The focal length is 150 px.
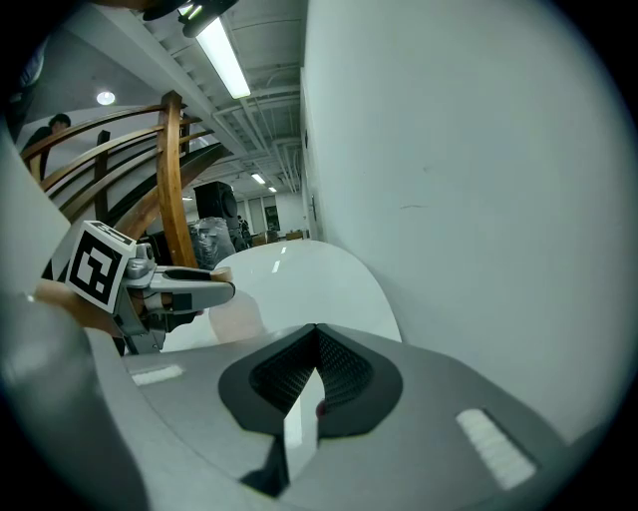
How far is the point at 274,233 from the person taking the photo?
3.988m

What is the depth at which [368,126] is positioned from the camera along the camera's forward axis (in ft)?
0.854

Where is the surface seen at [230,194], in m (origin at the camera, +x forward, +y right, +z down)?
(2.275, -1.479, -1.004)

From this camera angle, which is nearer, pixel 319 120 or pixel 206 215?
pixel 319 120

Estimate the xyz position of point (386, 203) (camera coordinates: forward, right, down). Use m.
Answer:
(0.270, 0.129, -0.097)

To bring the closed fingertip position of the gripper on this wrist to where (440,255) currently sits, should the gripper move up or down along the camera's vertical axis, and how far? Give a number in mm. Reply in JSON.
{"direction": "up", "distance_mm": 50}

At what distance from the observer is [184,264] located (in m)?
0.967

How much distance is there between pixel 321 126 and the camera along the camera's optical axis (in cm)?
65.4

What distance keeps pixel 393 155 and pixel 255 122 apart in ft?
7.190

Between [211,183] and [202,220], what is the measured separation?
0.987 metres

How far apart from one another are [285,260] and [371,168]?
0.432 meters

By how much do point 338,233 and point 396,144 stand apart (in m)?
0.525

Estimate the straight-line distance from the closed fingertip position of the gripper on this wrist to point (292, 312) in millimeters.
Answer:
189

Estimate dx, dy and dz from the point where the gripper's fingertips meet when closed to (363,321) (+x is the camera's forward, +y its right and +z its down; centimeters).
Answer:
(12.2, 7.9, 5.7)

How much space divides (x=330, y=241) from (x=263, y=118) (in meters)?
1.802

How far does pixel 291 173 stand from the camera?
129.44 inches

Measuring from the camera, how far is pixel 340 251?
1.941ft

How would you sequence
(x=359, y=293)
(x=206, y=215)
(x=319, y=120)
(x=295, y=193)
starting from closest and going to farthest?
(x=359, y=293)
(x=319, y=120)
(x=206, y=215)
(x=295, y=193)

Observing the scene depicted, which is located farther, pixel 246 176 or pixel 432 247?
pixel 246 176

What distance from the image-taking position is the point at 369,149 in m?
0.285

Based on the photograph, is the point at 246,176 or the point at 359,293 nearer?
the point at 359,293

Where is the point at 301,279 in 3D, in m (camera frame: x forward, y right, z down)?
(0.410, -0.046, 0.071)

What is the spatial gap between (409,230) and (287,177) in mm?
3699

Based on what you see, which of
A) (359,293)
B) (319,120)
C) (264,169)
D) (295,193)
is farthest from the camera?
(295,193)

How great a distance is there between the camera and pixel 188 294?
0.124 meters

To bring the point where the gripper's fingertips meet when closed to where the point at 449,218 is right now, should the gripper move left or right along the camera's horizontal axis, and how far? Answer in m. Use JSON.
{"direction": "right", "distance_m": 0.155}

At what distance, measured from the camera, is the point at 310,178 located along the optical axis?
5.232 ft
